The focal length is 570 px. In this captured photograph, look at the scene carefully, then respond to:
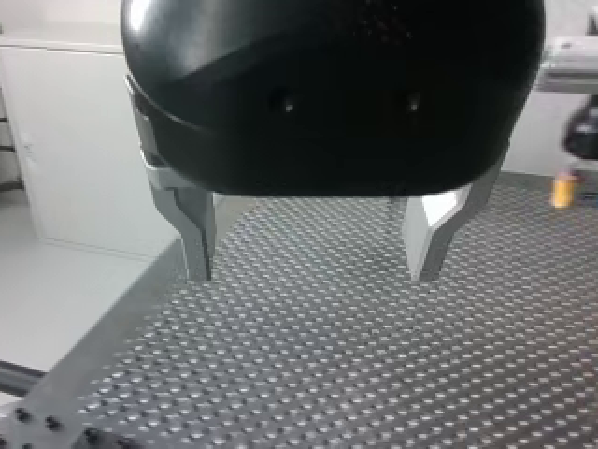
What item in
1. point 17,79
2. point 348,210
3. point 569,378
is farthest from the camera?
point 17,79

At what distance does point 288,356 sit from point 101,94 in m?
1.331

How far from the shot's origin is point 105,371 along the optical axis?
0.529 metres

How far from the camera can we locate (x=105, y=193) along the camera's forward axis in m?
1.834

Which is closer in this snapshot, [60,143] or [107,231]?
[60,143]

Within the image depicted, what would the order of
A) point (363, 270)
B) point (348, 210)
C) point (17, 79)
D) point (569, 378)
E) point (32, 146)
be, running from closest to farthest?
point (569, 378), point (363, 270), point (348, 210), point (17, 79), point (32, 146)

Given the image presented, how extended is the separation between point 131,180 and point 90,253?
0.386m

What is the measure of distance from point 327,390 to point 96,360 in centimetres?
22.6

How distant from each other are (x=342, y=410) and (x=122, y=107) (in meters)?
1.376

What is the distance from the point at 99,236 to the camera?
1939mm

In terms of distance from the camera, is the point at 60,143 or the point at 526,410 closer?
the point at 526,410

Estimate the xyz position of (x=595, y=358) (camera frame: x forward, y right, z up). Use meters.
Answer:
(0.568, 0.288, -0.131)

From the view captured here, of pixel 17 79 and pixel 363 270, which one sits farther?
pixel 17 79

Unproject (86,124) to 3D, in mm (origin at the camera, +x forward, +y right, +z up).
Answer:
(1714, -646, 305)

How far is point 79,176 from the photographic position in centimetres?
182.4

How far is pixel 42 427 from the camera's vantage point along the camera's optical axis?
0.468 meters

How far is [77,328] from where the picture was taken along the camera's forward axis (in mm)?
1643

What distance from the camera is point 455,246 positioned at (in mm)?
745

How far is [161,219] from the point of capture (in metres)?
1.833

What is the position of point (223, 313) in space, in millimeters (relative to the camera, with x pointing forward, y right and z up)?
(611, -82, -97)

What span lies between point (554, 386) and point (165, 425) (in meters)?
0.353

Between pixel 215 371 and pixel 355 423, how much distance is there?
0.140 metres

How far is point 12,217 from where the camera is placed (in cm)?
218.8
